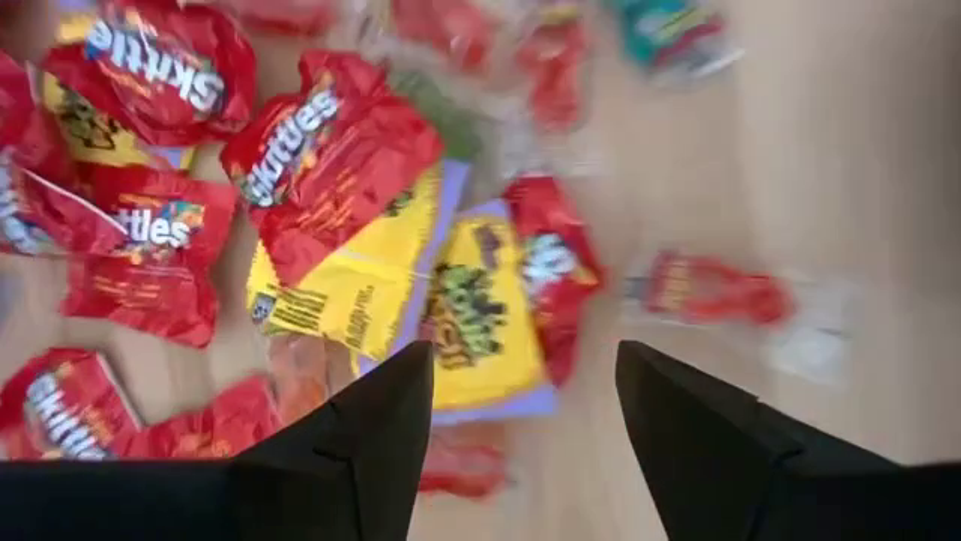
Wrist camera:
Determine if the end effector, advanced 19 cm along its pointing direction, would still be short of the glossy red packet at (338, 145). (Y/N)
=> N.
Estimate the left/right move needed to align the gripper with the yellow packet at (355, 302).
=> Left by 5.9 cm.
Exercise: find the lateral displacement from the fingertips to the glossy red packet at (338, 145).
=> Left by 6.4 cm.
i need the depth for the yellow packet at (355, 302)
=> ~18.8 cm.
